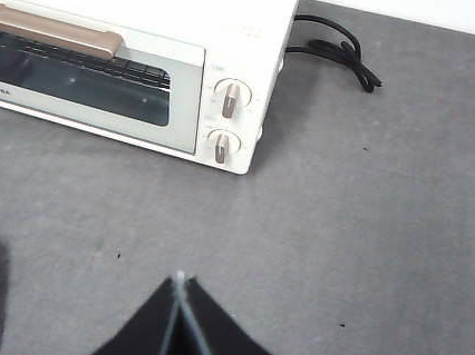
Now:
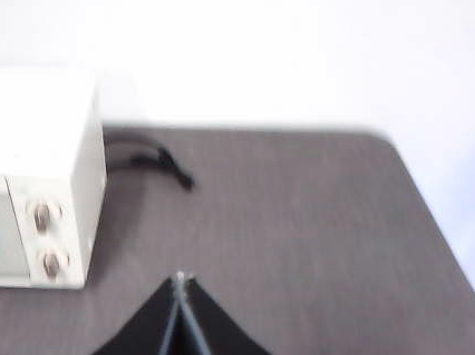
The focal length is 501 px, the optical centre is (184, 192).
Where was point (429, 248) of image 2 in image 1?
out of view
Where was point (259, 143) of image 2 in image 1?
[462, 48]
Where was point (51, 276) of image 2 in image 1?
[220, 158]
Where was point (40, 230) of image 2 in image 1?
[225, 111]
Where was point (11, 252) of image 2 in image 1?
[185, 124]
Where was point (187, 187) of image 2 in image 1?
[368, 87]
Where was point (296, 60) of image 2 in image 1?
out of view
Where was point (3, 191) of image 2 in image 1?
[198, 63]
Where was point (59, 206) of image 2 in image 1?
[251, 91]
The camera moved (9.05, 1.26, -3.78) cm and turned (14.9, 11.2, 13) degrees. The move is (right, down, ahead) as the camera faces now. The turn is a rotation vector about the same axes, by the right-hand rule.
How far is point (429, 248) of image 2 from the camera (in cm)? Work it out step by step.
Same point in image 1: out of view, so can't triangulate
Estimated depth ≈ 74.0 cm
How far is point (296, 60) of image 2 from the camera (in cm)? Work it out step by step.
Same point in image 1: out of view, so can't triangulate
Estimated depth ≈ 85.4 cm
